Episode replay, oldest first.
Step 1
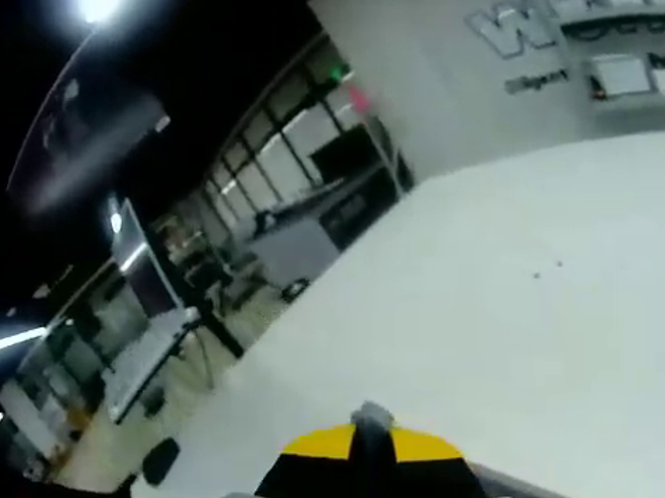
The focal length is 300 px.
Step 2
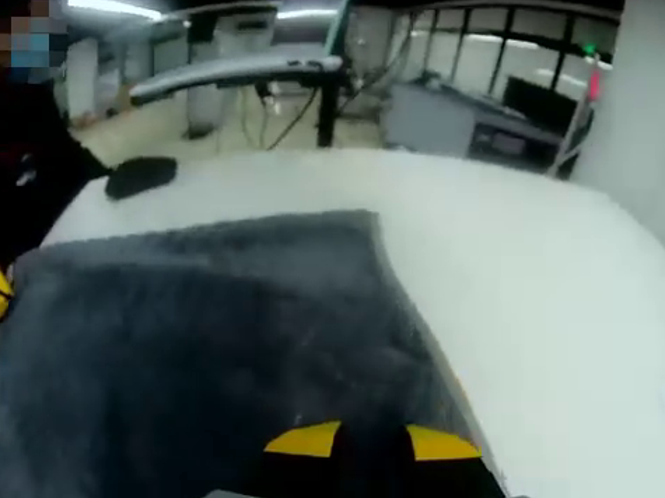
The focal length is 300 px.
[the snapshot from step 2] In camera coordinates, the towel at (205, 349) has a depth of 0.14 metres.
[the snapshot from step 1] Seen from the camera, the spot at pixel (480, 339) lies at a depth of 0.26 metres.
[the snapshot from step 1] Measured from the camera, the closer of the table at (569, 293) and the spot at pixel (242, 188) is the table at (569, 293).
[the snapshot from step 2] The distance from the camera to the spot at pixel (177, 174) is 0.33 metres.
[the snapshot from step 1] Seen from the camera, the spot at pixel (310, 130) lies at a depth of 3.83 metres.
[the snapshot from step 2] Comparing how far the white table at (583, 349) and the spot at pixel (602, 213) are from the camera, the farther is the spot at pixel (602, 213).
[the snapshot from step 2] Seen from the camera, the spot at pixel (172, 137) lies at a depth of 2.80 metres.
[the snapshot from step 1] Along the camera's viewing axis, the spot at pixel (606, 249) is 0.24 metres out.
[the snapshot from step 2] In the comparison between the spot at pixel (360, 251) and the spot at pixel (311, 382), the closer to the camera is the spot at pixel (311, 382).
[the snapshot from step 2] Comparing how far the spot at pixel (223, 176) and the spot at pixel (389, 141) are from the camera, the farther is the spot at pixel (389, 141).
